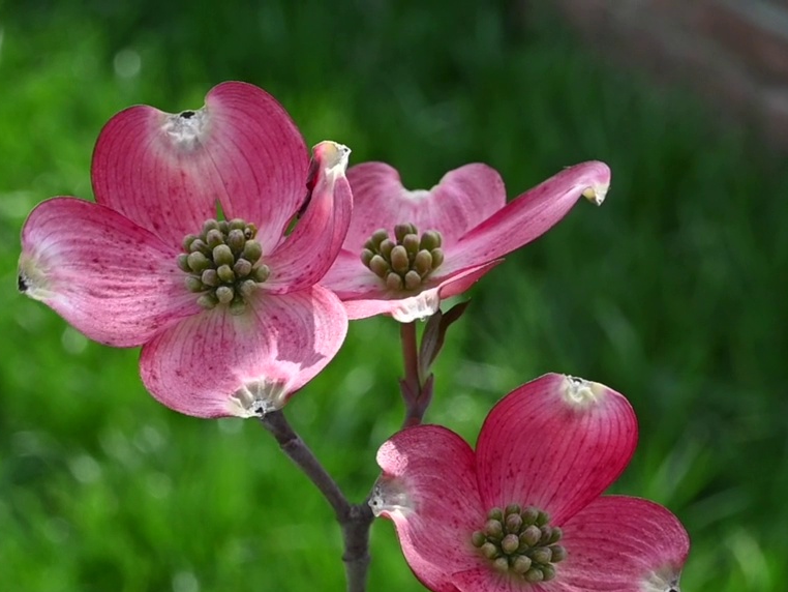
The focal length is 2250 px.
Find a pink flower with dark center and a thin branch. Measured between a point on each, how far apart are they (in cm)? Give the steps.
Pink flower with dark center: pixel (201, 255), depth ~ 52.5 cm
Thin branch: pixel (353, 553), depth ~ 53.7 cm
Gap across the image ~ 7.9 cm
Depth gap = 53.7 - 52.5 = 1.2 cm
Total distance = sqrt(gap across the image**2 + depth gap**2) = sqrt(7.9**2 + 1.2**2) = 8.0 cm
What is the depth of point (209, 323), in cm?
52.6
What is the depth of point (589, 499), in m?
0.522
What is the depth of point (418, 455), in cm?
50.3
